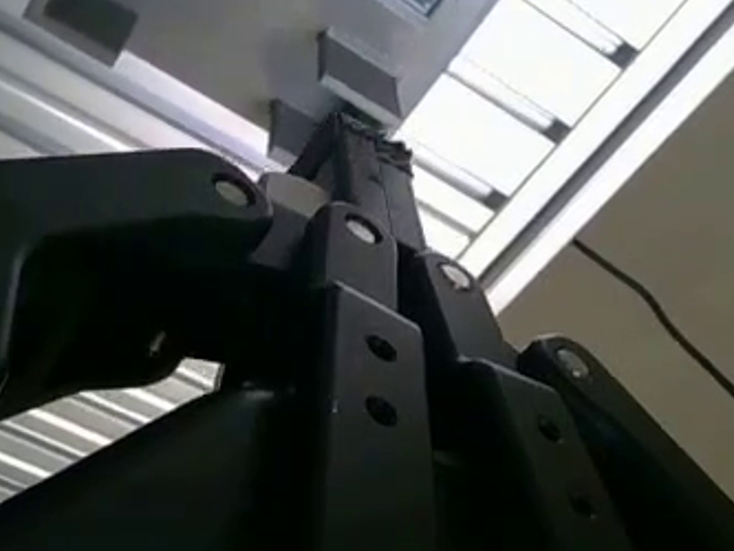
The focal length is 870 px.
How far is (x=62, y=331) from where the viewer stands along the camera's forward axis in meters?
0.095

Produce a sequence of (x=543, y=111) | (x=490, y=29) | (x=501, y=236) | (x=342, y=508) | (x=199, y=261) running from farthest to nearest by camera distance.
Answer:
(x=501, y=236) > (x=543, y=111) > (x=490, y=29) > (x=199, y=261) > (x=342, y=508)

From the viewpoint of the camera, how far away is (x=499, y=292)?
39.9 centimetres

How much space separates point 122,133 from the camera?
345 millimetres

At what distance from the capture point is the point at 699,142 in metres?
1.307

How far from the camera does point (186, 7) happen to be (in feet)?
1.013

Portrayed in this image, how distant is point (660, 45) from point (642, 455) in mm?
266

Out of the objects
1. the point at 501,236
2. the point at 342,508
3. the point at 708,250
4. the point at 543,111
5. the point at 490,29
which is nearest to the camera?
the point at 342,508

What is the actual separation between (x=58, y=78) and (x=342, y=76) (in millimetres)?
116

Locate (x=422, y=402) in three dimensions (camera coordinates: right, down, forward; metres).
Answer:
(0.005, 0.013, 0.090)

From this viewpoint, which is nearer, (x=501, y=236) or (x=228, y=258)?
(x=228, y=258)

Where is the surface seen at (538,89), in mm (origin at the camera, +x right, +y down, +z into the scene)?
(68, -74, 344)

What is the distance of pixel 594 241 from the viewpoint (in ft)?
4.608

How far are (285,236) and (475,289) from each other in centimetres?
2.9

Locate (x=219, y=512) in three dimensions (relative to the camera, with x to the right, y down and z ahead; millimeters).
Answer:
(-12, 20, 74)

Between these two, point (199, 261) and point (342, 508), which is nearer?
point (342, 508)

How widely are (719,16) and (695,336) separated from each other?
51.10 inches

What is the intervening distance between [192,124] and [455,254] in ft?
0.422

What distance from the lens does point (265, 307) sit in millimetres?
111

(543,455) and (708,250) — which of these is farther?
(708,250)

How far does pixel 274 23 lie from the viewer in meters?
0.314

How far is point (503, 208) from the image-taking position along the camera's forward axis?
14.80 inches

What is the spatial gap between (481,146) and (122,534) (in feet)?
1.004
